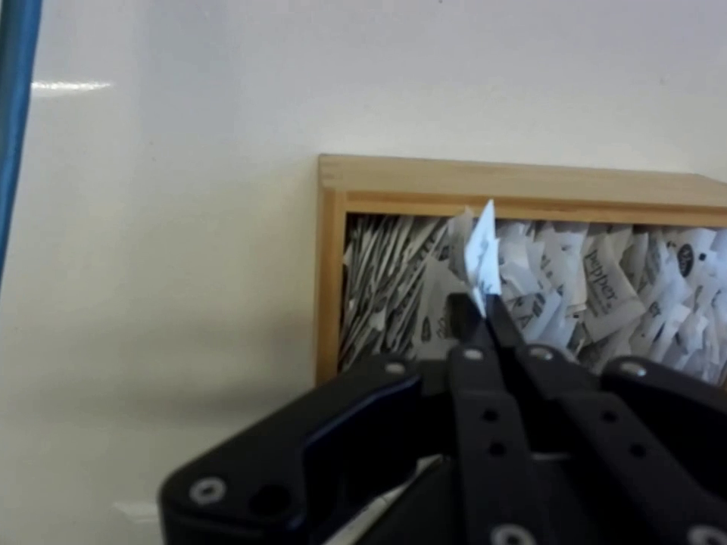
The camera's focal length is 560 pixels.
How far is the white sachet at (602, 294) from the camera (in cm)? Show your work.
True span ~ 3.1 cm
Endpoints: (583, 257), (620, 329)
Apparent span = sqrt((620 - 583)**2 + (329 - 257)**2) = 81 px
Depth = focal length * true span / apparent span = 560 * 3.1 / 81 = 21.4 cm
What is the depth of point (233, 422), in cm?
28.0
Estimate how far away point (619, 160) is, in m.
0.255
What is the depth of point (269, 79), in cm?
22.1
